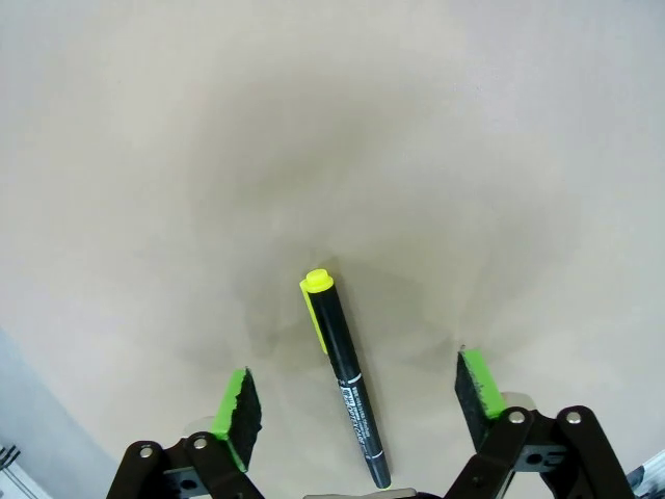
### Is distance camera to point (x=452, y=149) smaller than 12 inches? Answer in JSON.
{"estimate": true}

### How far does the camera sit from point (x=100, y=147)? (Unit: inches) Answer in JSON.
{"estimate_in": 5.3}

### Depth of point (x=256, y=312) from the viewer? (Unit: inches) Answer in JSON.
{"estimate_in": 6.0}

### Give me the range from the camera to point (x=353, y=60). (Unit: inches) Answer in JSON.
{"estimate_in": 4.5}

